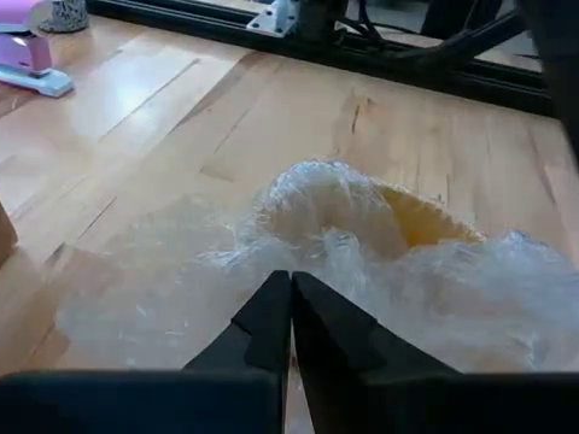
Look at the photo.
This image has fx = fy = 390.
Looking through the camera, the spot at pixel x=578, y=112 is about 4 inches away.
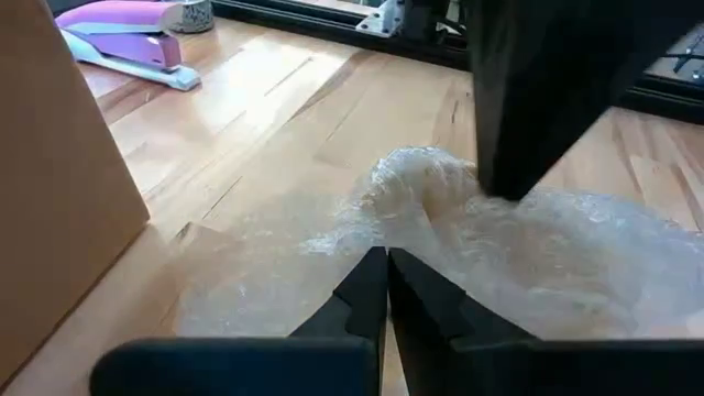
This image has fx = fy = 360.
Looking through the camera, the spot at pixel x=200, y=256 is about 9 inches away.
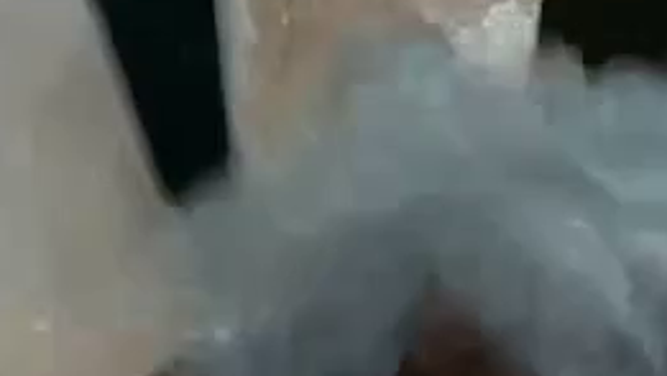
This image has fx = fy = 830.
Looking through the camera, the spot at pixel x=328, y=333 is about 4 inches away.
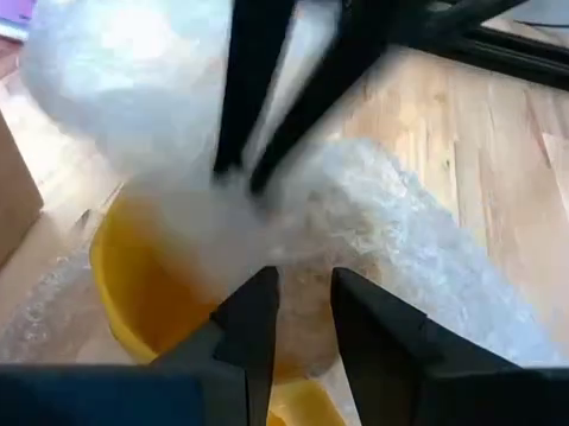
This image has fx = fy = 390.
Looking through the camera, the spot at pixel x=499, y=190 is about 12 inches away.
